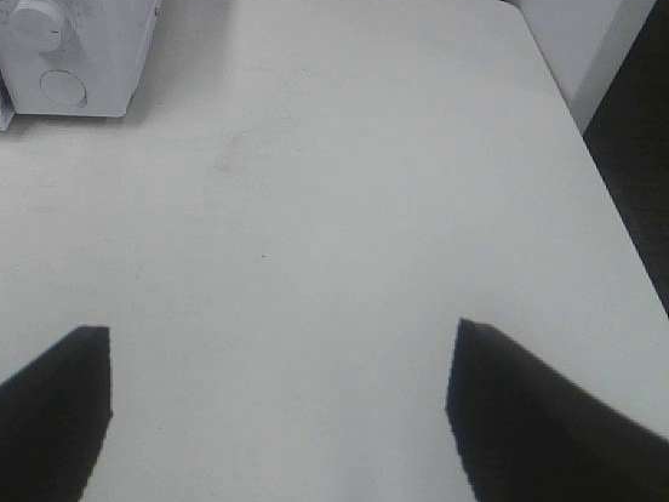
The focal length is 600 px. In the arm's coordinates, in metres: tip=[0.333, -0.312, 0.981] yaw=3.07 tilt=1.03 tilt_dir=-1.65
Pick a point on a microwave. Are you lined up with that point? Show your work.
Microwave: at (89, 17)
Where the gripper would land if lowered vertically: below the image
Error right in the image ~ -0.133 m
Error up in the image ~ 0.342 m
Image right, in the arm's axes = (cos(yaw), sin(yaw)) = (cos(3.07), sin(3.07)) = (-0.997, 0.072)
Image up, in the arm's axes = (-sin(yaw), cos(yaw)) = (-0.072, -0.997)
Move = error right * image right + error up * image up = -0.133 * (-0.997, 0.072) + 0.342 * (-0.072, -0.997) = (0.108, -0.351) m
Target = tip + move = (0.333, -0.312) + (0.108, -0.351) = (0.441, -0.663) m
Distance to move = sqrt(0.108**2 + (-0.351)**2) = 0.367 m
Lined up (within 0.02 m)? 0.367 >= 0.02, so no
